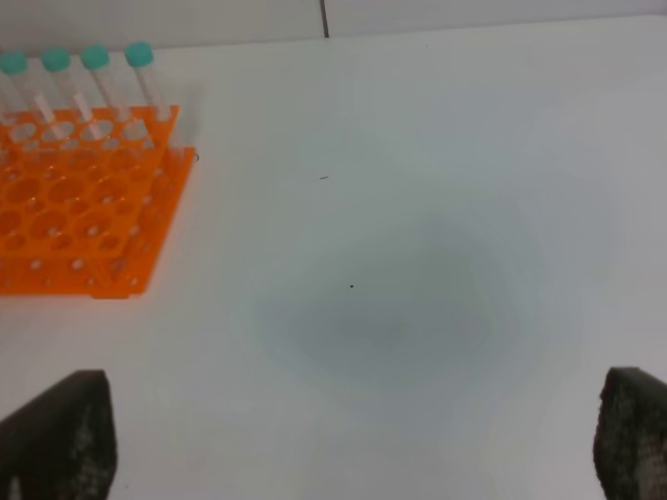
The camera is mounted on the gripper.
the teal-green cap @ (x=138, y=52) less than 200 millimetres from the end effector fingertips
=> no
